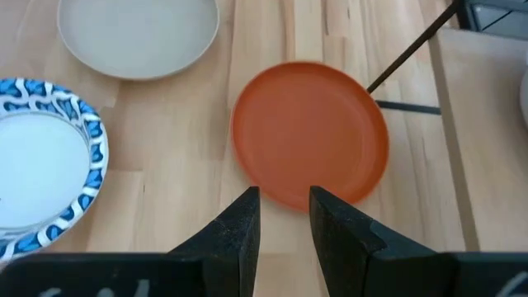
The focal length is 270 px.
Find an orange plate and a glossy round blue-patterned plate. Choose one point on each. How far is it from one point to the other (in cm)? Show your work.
Orange plate: pixel (310, 135), depth ≈ 34.8 cm
Glossy round blue-patterned plate: pixel (54, 141), depth ≈ 30.3 cm
Difference across the image ≈ 29.9 cm
Depth difference = 34.8 - 30.3 = 4.5 cm
Total distance = sqrt(difference across the image^2 + depth difference^2) = sqrt(29.9^2 + 4.5^2) = 30.2 cm
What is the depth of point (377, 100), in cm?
39.0
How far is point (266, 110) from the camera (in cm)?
34.7
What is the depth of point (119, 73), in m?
0.344
